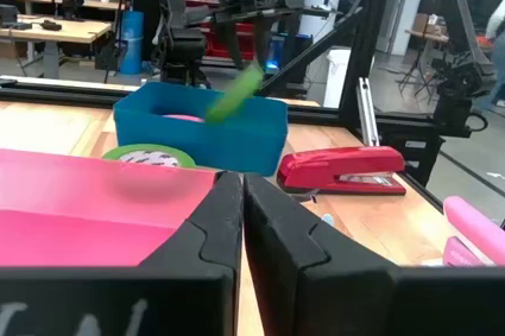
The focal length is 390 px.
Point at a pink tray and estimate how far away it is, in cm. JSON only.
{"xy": [19, 209], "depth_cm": 40.3}
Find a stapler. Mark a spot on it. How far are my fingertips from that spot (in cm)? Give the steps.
Where the fingertips would meet: pixel (244, 192), depth: about 11.0 cm
Stapler: pixel (330, 170), depth: about 50.1 cm
Forward = object depth - fingertip depth = 50.1 - 11.0 = 39.1 cm
Right of the fingertips: about 14.9 cm
Down from the fingertips: about 3.9 cm
Straight-line distance = sqrt(forward^2 + right^2 + down^2) = sqrt(39.1^2 + 14.9^2 + 3.9^2) = 42.0 cm
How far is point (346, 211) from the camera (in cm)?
47.7
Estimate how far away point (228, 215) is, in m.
0.08
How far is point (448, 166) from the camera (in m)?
2.87
